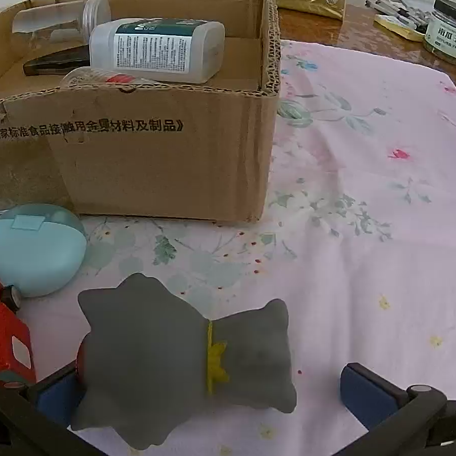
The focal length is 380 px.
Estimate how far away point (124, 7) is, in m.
0.28
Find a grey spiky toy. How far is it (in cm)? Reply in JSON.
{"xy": [155, 362], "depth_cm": 10.8}
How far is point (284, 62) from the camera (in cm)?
29.7
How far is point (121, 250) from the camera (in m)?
0.18
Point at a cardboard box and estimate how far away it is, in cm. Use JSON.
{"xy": [169, 150], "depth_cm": 14.7}
